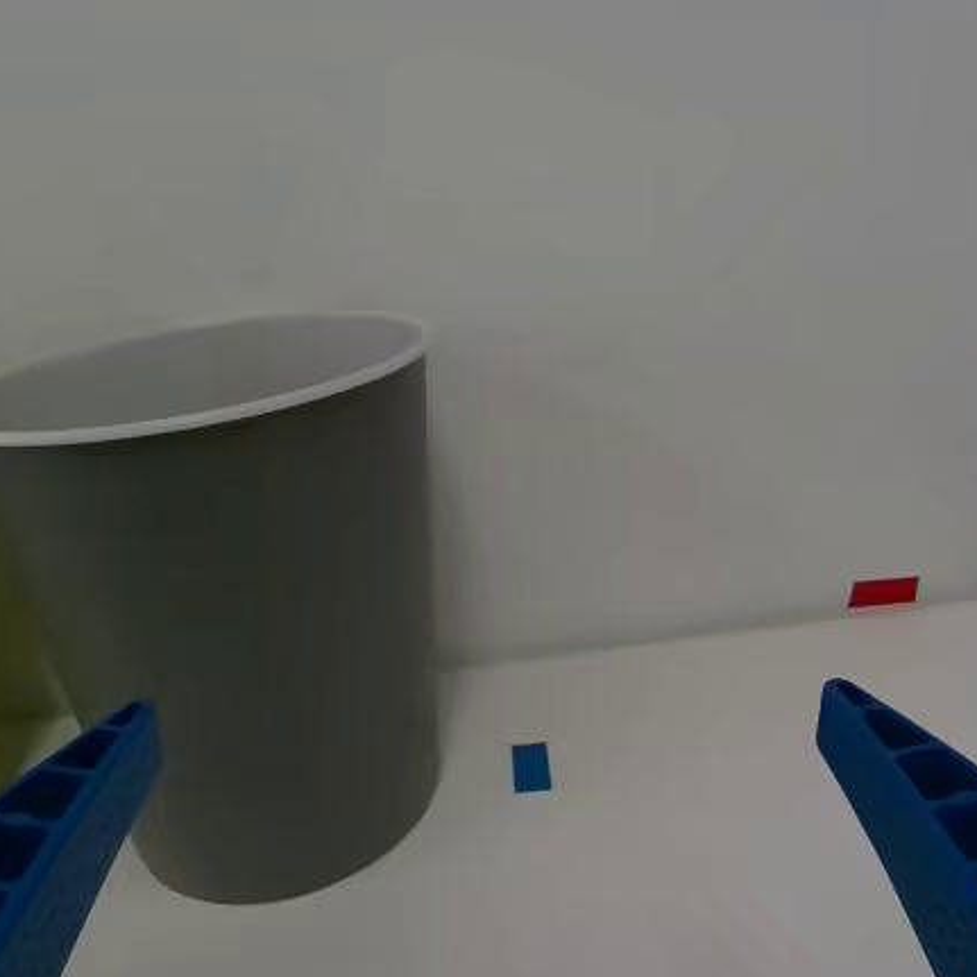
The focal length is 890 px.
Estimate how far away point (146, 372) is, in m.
0.466
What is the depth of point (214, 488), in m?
0.307
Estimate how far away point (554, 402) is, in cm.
51.0
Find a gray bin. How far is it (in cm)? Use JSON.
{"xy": [261, 542], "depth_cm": 32.4}
